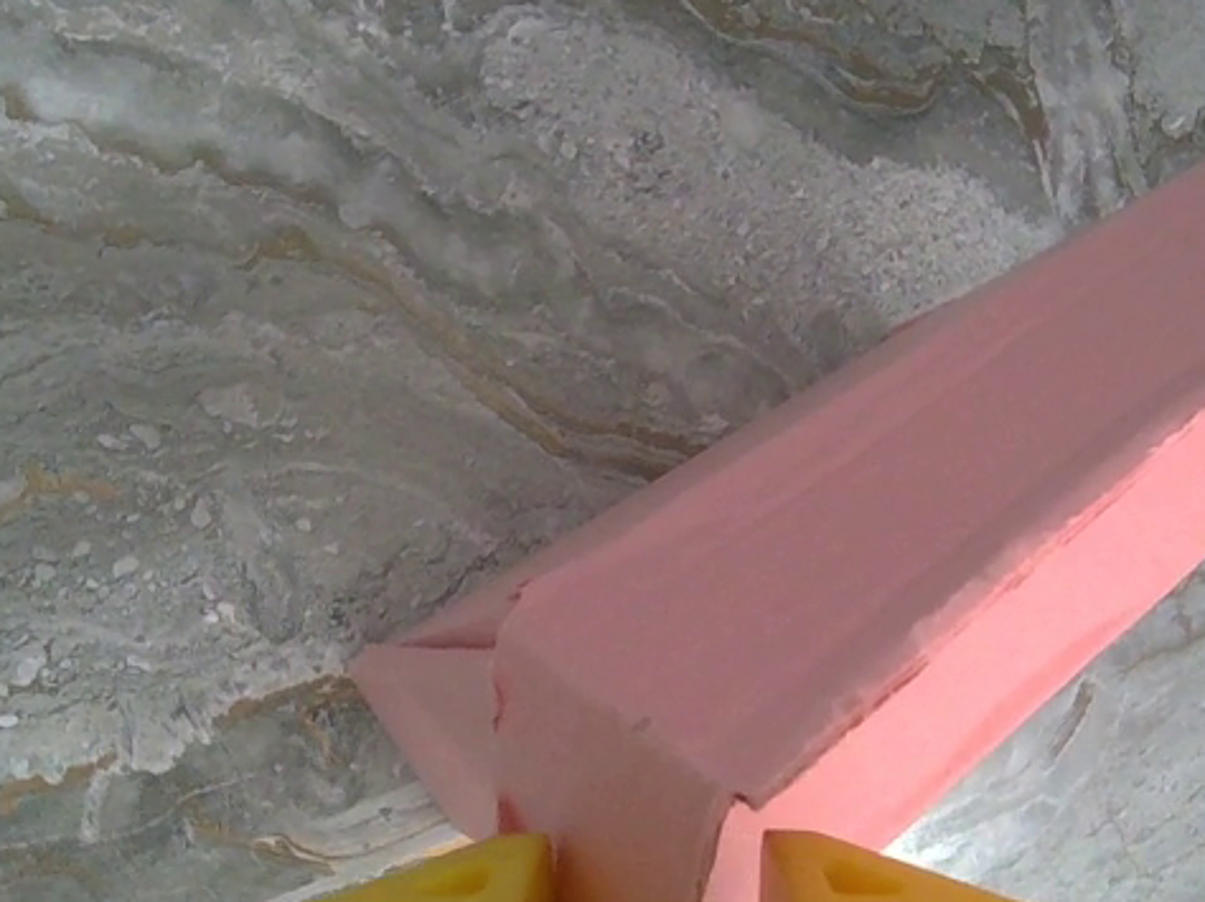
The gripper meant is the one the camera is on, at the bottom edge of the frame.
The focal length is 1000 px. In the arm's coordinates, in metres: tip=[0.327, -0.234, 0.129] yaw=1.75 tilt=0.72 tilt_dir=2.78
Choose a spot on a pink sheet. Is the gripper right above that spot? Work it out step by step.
Pink sheet: at (817, 621)
Going straight down, the gripper lands at: (654, 889)
Gap right in the image ≈ 0.011 m
Gap up in the image ≈ 0.025 m
Image right, in the arm's axes = (cos(yaw), sin(yaw)) = (cos(1.75), sin(1.75)) = (-0.178, 0.984)
Image up, in the arm's axes = (-sin(yaw), cos(yaw)) = (-0.984, -0.178)
Move = gap right × image right + gap up × image up = 0.011 × (-0.178, 0.984) + 0.025 × (-0.984, -0.178) = (-0.027, 0.006) m
Goal = tip + move = (0.327, -0.234) + (-0.027, 0.006) = (0.300, -0.228) m
Distance to move = √((-0.027)² + 0.006²) = 0.028 m
Lined up (within 0.02 m)? 0.028 ≥ 0.02, so no
